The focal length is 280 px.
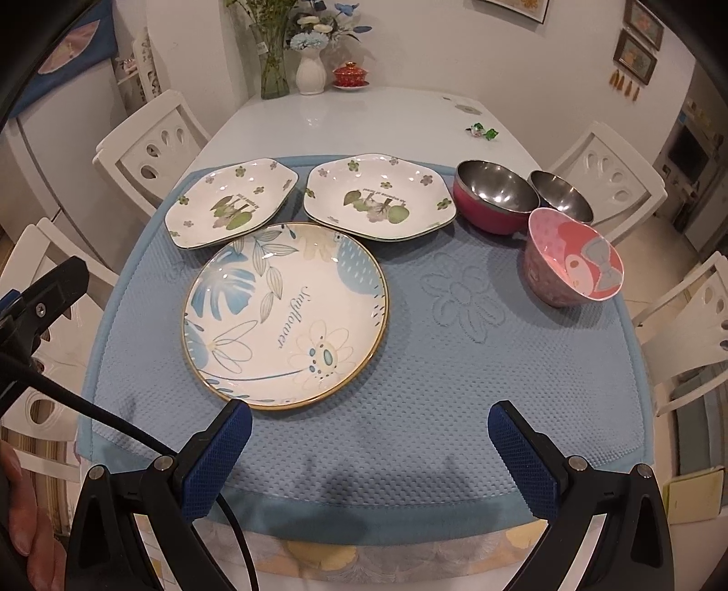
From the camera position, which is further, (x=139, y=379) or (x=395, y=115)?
(x=395, y=115)

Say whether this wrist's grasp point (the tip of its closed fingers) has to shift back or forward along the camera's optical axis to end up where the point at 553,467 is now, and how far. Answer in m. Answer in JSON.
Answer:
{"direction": "back", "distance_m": 0.069}

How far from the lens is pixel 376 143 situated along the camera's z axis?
45.5 cm

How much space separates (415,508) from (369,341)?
149mm

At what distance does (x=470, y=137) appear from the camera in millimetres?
511

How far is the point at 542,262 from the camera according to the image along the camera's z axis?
0.245 metres

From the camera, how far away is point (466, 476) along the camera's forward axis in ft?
0.671

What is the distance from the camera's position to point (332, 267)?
0.292m

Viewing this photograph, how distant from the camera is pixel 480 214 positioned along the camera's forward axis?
0.298m

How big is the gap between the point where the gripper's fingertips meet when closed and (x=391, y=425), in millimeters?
111

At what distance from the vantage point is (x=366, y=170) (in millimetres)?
368

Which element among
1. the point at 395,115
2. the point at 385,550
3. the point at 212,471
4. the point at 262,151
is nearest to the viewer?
the point at 212,471

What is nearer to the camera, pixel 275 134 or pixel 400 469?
pixel 400 469

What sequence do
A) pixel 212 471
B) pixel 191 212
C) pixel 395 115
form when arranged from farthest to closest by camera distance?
1. pixel 395 115
2. pixel 191 212
3. pixel 212 471

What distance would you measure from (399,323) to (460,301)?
0.241ft

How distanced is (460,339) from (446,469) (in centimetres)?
12.5

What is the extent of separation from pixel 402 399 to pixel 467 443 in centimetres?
7.2

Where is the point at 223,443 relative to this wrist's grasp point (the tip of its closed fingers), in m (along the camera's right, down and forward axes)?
(-0.051, 0.006, -0.048)

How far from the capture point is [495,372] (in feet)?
0.820

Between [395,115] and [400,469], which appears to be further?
[395,115]

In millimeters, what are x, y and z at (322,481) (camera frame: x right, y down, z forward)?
(-36, 129, 200)

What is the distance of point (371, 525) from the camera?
0.184 meters

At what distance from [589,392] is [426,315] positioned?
0.218 meters

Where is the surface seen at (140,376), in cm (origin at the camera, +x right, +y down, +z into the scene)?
(-24.5, 5.9, 22.7)

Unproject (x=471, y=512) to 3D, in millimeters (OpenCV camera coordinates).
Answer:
(90, 164, 188)

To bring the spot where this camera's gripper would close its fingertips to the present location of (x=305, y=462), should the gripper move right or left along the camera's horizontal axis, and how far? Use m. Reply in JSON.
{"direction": "left", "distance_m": 0.052}
